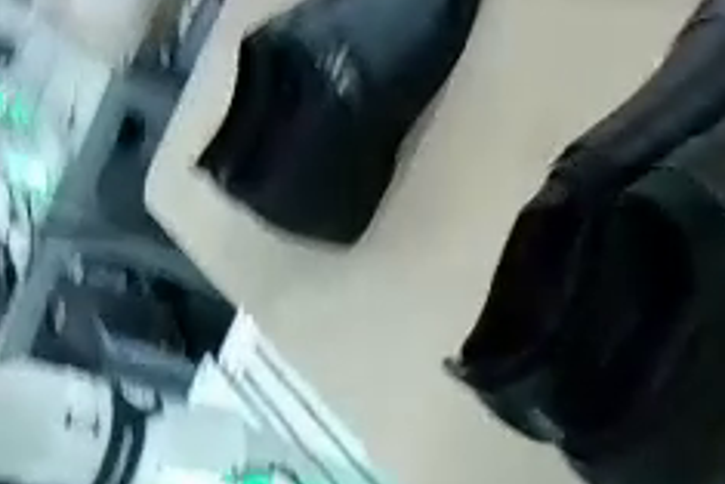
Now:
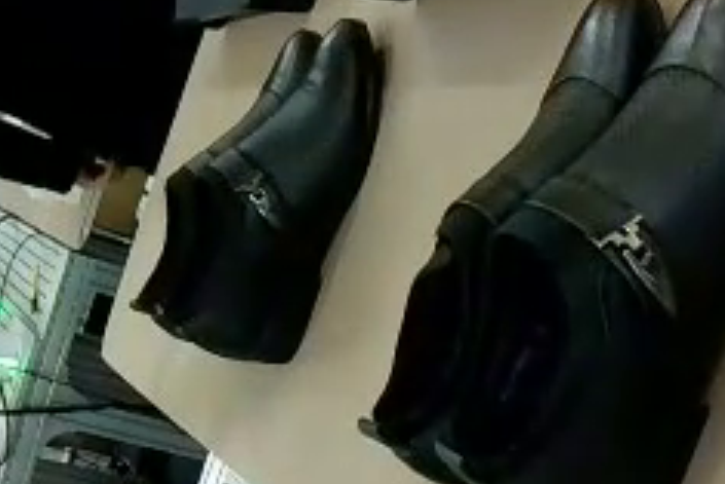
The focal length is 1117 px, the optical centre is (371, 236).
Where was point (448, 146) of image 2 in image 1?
[551, 48]
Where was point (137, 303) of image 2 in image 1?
[197, 162]
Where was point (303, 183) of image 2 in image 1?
[390, 63]
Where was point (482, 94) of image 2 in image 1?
out of view
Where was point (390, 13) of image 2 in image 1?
out of view
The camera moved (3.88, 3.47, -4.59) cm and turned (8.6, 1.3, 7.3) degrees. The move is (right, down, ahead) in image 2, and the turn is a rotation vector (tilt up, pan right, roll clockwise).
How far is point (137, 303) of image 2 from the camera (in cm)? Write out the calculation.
Match in image 1: (197, 162)
Lens distortion: small
Corrected for the turn = (197, 162) rotated by (-8.6, -1.3, -7.3) degrees = (173, 354)
Parallax in y = 354 - 303 = 51 px
Pixels from centre = 354 - 236 = 118 px
Depth = (focal length * move down - pixels from centre * move ahead) / parallax = (1117 * 3.47 - 118 * (-4.59)) / 51 = (3875.99 - (-541.62)) / 51 = 4417.61 / 51 = 86.6 cm
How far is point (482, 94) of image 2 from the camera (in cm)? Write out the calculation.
Match in image 1: out of view, so can't triangulate
Estimated depth ~ 71.3 cm
